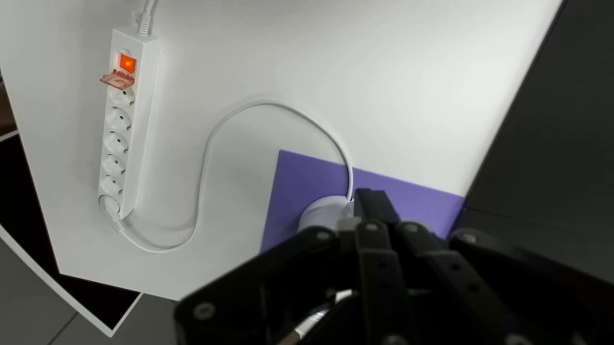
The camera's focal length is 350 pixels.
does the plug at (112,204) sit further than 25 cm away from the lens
yes
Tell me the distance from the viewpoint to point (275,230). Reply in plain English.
Close to 61.8 cm.
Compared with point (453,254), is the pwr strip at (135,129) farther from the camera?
yes
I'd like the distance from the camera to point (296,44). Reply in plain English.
About 46.8 cm from the camera.
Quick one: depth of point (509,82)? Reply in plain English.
Depth: 44.7 cm.
